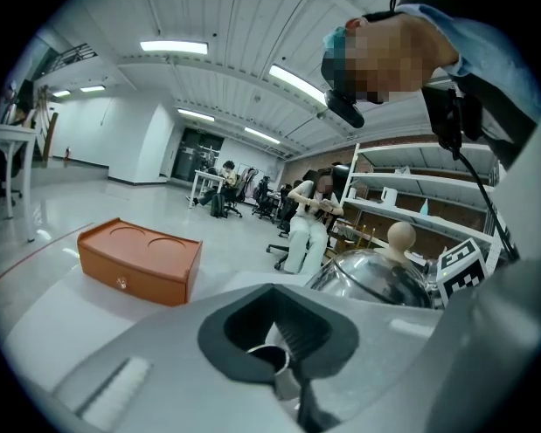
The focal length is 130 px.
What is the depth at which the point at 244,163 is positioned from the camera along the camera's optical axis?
15.145 feet

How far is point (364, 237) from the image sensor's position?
1.387 m

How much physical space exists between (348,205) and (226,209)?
2.540 metres

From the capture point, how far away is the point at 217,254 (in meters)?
1.201

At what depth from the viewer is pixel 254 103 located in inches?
103.79

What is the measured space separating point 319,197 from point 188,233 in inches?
58.54

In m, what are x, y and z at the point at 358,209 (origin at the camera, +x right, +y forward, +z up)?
(1.592, 2.122, 0.139)

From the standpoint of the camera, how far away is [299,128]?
128.03 inches

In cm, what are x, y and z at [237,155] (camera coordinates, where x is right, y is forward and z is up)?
(-121.1, 451.2, 221.7)

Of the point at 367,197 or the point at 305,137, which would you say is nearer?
the point at 367,197

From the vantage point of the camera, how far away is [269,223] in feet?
10.652

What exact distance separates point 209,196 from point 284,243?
5.839 ft

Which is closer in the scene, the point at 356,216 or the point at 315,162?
the point at 356,216

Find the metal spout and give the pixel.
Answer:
(268, 360)

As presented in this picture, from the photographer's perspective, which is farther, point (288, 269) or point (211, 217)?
point (211, 217)

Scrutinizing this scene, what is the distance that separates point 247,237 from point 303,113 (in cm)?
297.1

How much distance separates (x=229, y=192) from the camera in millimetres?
2684

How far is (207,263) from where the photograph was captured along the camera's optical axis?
1.018 m
